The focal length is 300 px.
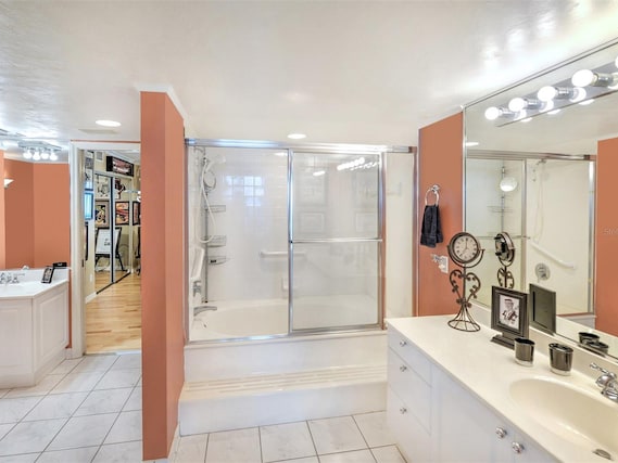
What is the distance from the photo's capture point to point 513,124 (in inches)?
73.2

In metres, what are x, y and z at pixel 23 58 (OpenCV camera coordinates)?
(-1.35, -0.82, 1.36)

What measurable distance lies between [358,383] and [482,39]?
2322 mm

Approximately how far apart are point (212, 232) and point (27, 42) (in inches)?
95.1

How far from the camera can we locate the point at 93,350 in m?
3.23

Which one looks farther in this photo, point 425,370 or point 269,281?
point 269,281

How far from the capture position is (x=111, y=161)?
16.6ft

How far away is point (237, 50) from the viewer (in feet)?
4.41

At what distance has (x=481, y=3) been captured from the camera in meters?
1.08

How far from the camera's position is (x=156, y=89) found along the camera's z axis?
171 cm

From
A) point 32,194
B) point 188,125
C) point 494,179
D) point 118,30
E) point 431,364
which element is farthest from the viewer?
point 32,194

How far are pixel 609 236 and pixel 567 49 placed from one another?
854 millimetres

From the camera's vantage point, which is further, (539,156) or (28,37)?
(539,156)

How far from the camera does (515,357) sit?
5.08 ft

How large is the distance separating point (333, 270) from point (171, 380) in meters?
2.17

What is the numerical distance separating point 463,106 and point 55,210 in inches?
151

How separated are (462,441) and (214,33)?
2.05 metres

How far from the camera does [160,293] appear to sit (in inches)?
69.5

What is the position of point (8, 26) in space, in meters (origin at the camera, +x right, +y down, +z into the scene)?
(-1.18, -0.81, 1.13)

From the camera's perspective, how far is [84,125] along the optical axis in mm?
2478

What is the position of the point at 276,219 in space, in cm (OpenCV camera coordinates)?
(-40, -14, 363)

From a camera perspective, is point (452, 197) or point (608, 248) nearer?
point (608, 248)

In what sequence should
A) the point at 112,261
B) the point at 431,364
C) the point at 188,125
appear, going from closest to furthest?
the point at 431,364 < the point at 188,125 < the point at 112,261
